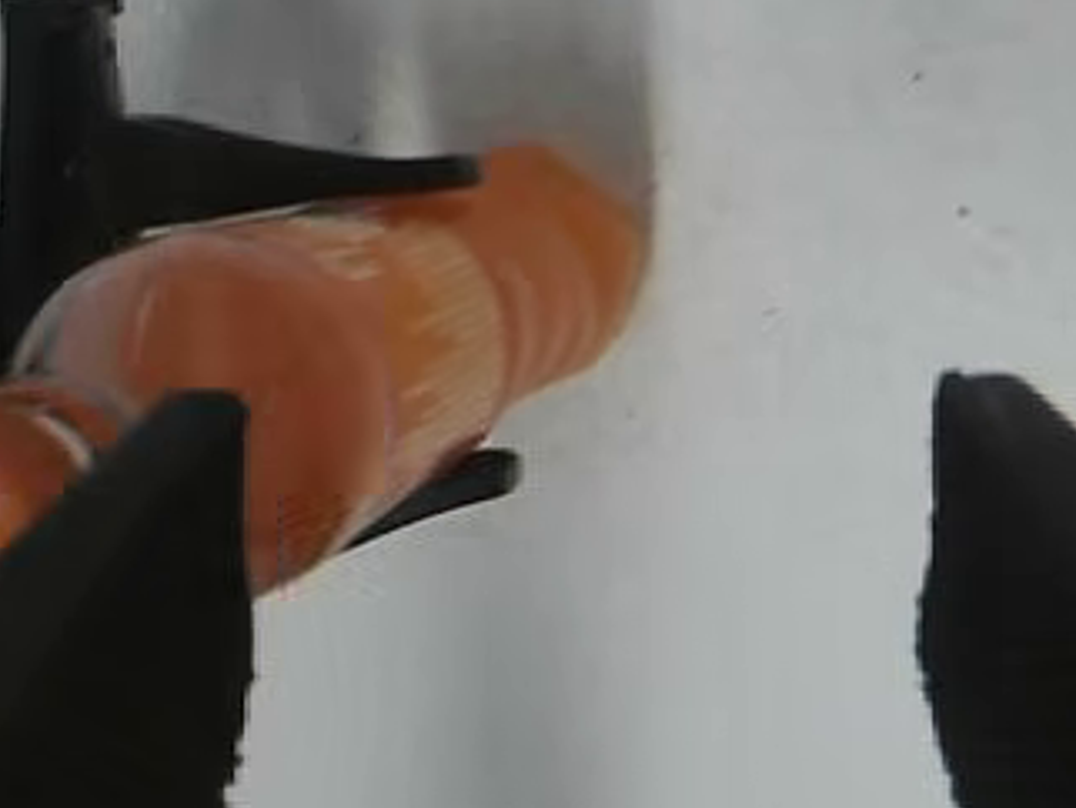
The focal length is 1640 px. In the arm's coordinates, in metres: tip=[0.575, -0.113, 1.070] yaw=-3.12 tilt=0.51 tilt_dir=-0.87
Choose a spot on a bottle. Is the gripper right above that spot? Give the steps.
Bottle: at (385, 325)
Where the gripper would land: (971, 229)
Error right in the image ≈ -0.079 m
Error up in the image ≈ -0.006 m
Image right, in the arm's axes = (cos(yaw), sin(yaw)) = (cos(-3.12), sin(-3.12)) = (-1.000, -0.022)
Image up, in the arm's axes = (-sin(yaw), cos(yaw)) = (0.022, -1.000)
Move = error right × image right + error up × image up = -0.079 × (-1.000, -0.022) + (-0.006) × (0.022, -1.000) = (0.079, 0.008) m
Goal = tip + move = (0.575, -0.113) + (0.079, 0.008) = (0.654, -0.105) m
Distance to move = √(0.079² + 0.008²) = 0.079 m
Lined up (within 0.02 m)? 0.079 ≥ 0.02, so no
